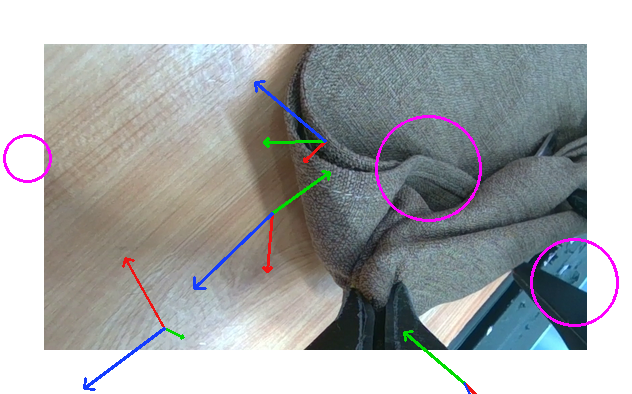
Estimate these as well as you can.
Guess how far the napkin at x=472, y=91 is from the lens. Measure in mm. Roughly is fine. Roughly 168mm.
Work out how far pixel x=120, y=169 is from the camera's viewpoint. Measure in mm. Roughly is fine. Roughly 108mm.
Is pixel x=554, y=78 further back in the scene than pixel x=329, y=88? Yes.
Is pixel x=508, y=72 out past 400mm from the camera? No.
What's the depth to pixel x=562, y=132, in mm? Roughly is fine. Roughly 222mm.
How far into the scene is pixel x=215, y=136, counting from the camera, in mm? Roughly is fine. Roughly 118mm.
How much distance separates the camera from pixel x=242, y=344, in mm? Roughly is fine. Roughly 155mm.
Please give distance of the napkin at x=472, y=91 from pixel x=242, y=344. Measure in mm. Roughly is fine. Roughly 128mm.
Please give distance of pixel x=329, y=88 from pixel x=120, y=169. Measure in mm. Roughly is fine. Roughly 59mm.
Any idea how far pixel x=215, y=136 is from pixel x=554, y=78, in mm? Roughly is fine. Roughly 165mm.
